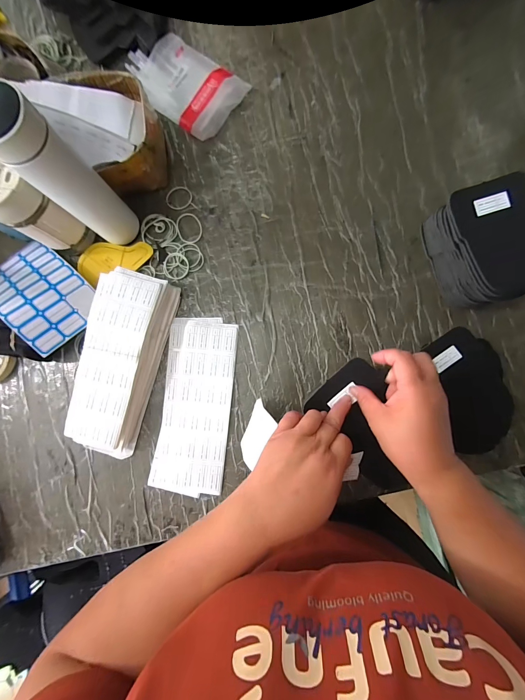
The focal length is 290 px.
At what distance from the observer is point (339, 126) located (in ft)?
1.555

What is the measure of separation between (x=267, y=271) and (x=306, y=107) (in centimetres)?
27.6

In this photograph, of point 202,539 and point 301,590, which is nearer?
point 301,590

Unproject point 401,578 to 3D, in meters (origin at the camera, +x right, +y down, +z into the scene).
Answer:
(0.108, 0.177, 0.227)

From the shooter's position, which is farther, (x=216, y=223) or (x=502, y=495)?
(x=502, y=495)

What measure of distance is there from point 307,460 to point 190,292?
32.5 cm

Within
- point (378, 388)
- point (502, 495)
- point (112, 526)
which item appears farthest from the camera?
point (502, 495)

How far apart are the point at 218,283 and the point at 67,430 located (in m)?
0.322

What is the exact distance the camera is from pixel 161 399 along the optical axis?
0.473m

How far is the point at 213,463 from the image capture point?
17.82 inches

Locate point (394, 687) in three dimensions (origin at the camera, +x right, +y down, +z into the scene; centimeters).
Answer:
(7.4, 18.9, 16.5)

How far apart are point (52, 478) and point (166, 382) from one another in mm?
241

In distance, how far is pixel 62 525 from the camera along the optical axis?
463mm

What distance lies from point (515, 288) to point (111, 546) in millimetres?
687

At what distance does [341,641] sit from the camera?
0.628 feet

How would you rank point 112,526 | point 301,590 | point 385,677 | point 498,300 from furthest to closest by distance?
point 112,526 > point 498,300 > point 301,590 > point 385,677

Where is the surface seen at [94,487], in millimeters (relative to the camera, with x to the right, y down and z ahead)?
(-268, 220, 469)

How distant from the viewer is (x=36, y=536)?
0.463m

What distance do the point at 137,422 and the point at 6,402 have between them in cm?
22.8

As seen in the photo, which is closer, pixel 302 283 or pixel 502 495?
pixel 302 283

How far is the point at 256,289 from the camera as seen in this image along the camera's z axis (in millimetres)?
475

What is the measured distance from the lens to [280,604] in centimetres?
21.2

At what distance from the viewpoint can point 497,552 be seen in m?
0.254
